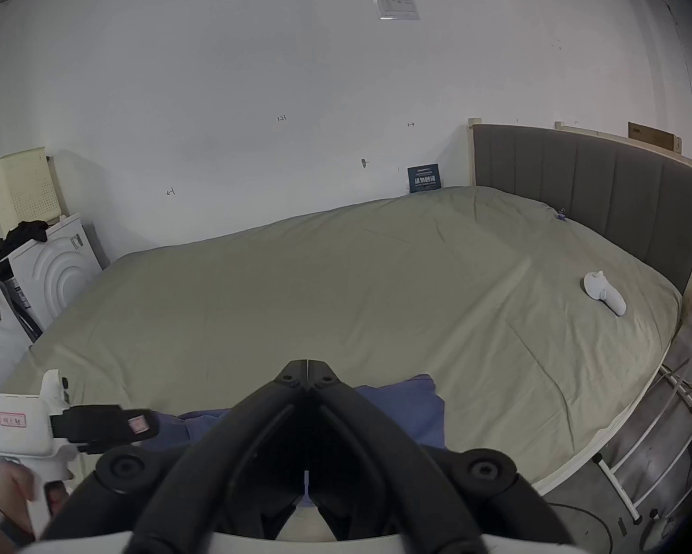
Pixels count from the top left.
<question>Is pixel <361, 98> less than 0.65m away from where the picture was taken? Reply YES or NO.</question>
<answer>NO</answer>
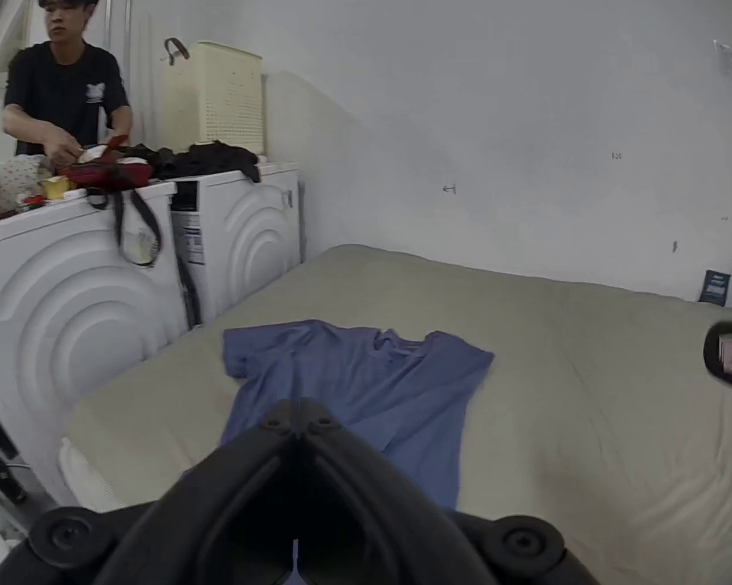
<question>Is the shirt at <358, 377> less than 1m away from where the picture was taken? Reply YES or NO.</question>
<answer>YES</answer>
